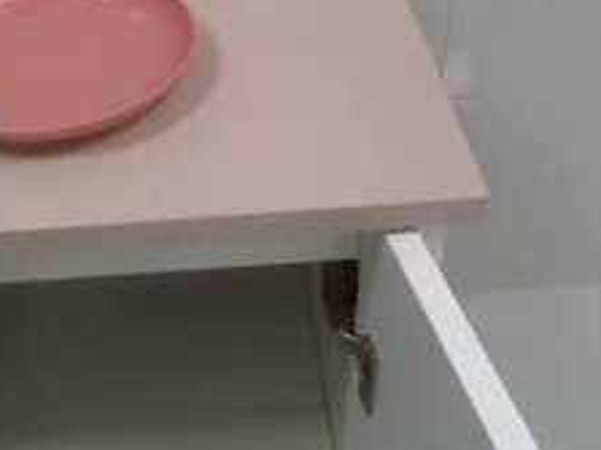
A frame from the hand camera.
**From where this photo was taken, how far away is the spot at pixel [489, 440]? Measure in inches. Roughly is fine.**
Roughly 14 in.

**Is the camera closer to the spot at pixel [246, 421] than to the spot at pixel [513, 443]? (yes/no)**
No.

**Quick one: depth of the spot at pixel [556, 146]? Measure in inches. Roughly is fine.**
Roughly 49 in.

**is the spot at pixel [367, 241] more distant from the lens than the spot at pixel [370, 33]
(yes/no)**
No.

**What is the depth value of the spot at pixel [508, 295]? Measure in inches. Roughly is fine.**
Roughly 53 in.

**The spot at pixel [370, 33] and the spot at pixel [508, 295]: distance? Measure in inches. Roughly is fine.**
Roughly 35 in.

